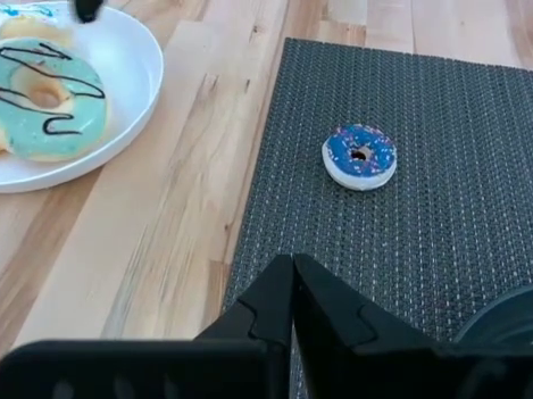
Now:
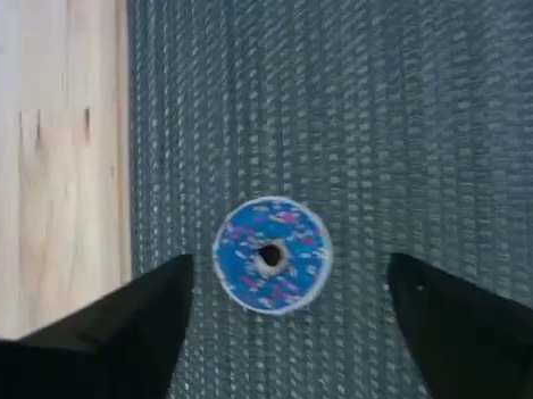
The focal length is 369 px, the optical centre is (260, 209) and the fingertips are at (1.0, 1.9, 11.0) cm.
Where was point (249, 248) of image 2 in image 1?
[350, 142]
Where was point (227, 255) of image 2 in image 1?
[336, 142]
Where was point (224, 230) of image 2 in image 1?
[336, 131]
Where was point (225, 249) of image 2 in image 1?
[335, 139]
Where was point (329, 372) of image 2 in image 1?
[387, 240]
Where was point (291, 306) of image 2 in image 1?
[373, 177]
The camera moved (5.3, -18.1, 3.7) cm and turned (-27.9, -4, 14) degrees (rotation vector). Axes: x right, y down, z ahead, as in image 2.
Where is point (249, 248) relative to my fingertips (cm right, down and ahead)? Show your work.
Same point in image 1: (350, 142)
Lens distortion: small
Without the rotation = (350, 142) rotated by (27.9, 4, -14) degrees = (356, -117)
Shift in y = -117 - 248 = -365 px
Pixels from centre = -117 - 209 = -326 px
Depth = (focal length · move down - pixels from centre · move ahead) / shift = (369 · (-18.1) - (-326) · 3.7) / (-365) = (-6678.9 - (-1206.2)) / (-365) = -5472.7 / (-365) = 15.0 cm
Right of the camera = (x - centre x) · depth / focal length = (249 - 260) · 15.0 / 369 = -0.4 cm
Down from the camera = (y - centre y) · depth / focal length = (248 - 209) · 15.0 / 369 = 1.6 cm
From the fingertips = (right, down, depth) - fingertips = (-0.4, 1.6, 15.0) - (1.0, 1.9, 11.0) = (-1.4, -0.3, 4.0) cm
Would closing now pinch that exact spot? no
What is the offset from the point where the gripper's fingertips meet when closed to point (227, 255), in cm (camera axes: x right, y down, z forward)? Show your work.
Same point in image 1: (336, 142)
Lens distortion: small
Without the rotation = (336, 142) rotated by (27.9, 4, -14) degrees = (338, -111)
Shift in y = -111 - 255 = -366 px
Pixels from centre = -111 - 209 = -320 px
Depth = (focal length · move down - pixels from centre · move ahead) / shift = (369 · (-18.1) - (-320) · 3.7) / (-366) = (-6678.9 - (-1184)) / (-366) = -5494.9 / (-366) = 15.0 cm
Right of the camera = (x - centre x) · depth / focal length = (227 - 260) · 15.0 / 369 = -1.3 cm
Down from the camera = (y - centre y) · depth / focal length = (255 - 209) · 15.0 / 369 = 1.9 cm
From the fingertips = (right, down, depth) - fingertips = (-1.3, 1.9, 15.0) - (1.0, 1.9, 11.0) = (-2.3, 0.0, 4.0) cm
Would closing now pinch that exact spot? no
